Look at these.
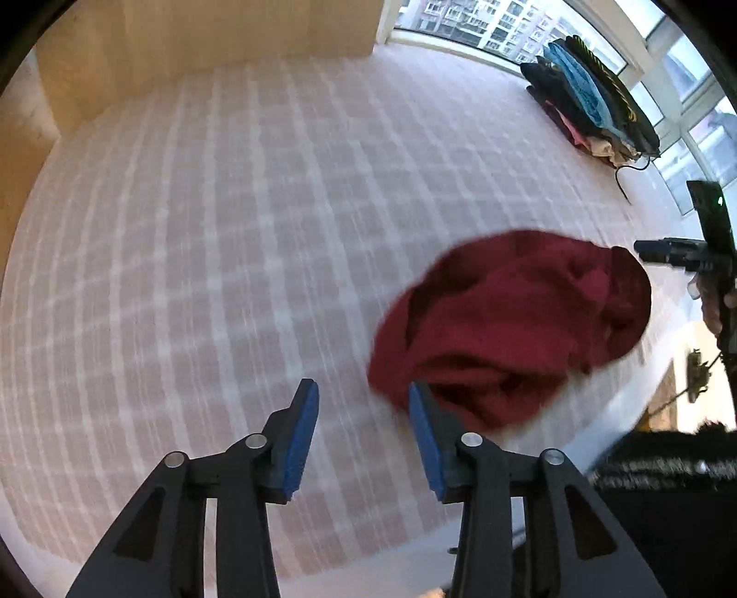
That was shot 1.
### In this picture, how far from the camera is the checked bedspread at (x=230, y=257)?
8.3 inches

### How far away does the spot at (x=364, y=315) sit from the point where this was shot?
8.7 inches

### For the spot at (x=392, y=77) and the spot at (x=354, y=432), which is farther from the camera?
The spot at (x=392, y=77)

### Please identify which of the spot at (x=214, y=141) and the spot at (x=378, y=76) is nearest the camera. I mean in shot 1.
The spot at (x=214, y=141)

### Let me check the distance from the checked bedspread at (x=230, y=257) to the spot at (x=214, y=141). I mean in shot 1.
6.0 inches

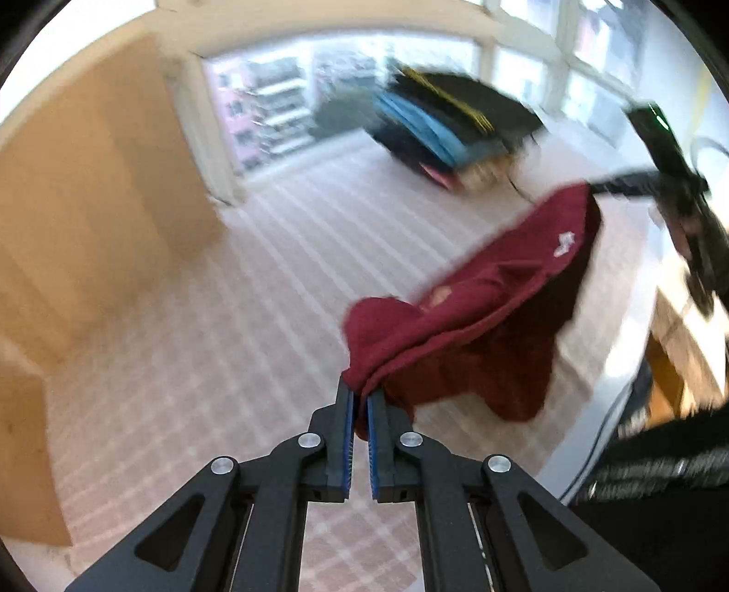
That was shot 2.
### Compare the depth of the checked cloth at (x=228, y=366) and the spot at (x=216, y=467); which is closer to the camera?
The spot at (x=216, y=467)

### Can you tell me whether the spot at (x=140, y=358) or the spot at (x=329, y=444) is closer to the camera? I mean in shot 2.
The spot at (x=329, y=444)

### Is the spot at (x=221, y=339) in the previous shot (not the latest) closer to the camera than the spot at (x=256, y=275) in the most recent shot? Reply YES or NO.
YES

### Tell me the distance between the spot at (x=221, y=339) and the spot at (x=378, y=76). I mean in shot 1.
16.7 inches

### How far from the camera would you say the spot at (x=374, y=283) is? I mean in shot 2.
15.1 inches

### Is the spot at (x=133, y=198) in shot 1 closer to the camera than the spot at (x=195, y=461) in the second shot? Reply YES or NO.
YES

